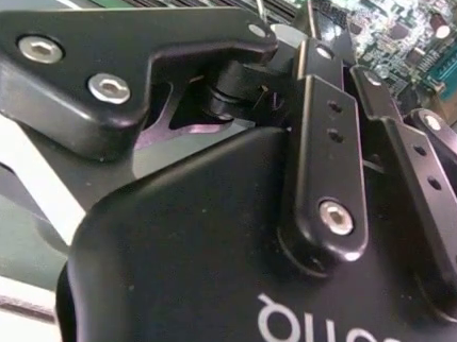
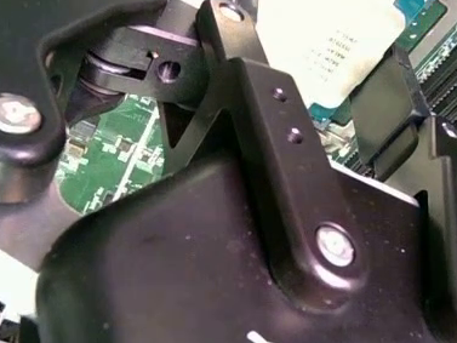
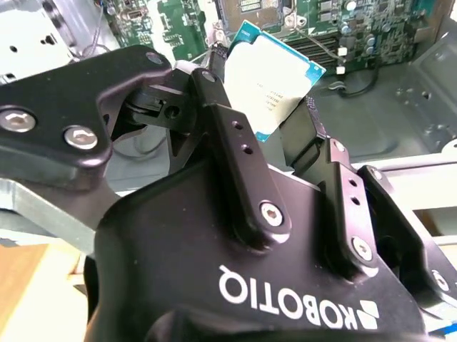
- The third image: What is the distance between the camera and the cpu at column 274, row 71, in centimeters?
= 12.8
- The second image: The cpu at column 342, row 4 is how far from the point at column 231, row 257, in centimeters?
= 9.5
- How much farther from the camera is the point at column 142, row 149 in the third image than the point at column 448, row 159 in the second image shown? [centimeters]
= 20.1
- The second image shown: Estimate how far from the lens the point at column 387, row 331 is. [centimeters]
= 6.3
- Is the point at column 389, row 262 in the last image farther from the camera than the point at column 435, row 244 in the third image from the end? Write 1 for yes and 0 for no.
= 1
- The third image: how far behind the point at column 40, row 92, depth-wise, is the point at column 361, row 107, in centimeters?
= 21.3
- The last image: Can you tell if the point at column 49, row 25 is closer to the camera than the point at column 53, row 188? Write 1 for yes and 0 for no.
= 0
